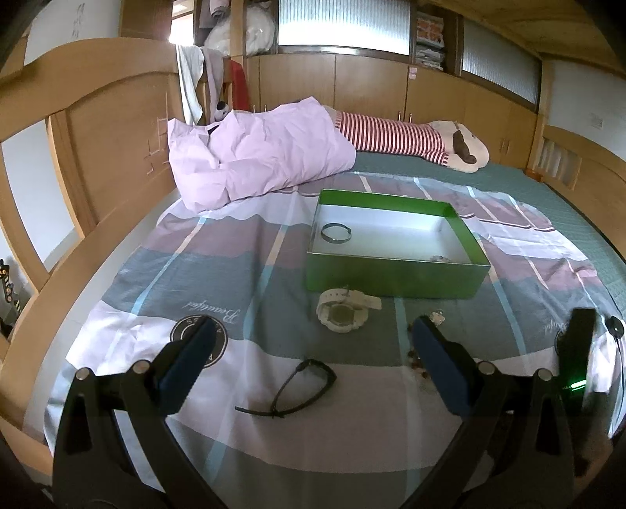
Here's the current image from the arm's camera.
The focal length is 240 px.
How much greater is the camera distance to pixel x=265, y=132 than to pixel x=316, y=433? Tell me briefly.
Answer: Around 40.4 cm, I think.
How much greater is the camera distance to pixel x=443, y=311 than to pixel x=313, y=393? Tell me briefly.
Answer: Around 8.6 cm, I think.
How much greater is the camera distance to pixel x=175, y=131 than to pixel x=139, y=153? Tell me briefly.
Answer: Around 8.6 cm, I think.
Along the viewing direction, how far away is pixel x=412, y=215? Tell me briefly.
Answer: I'd estimate 46.5 cm.
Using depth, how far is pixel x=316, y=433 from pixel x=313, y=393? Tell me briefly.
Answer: About 4.7 cm.
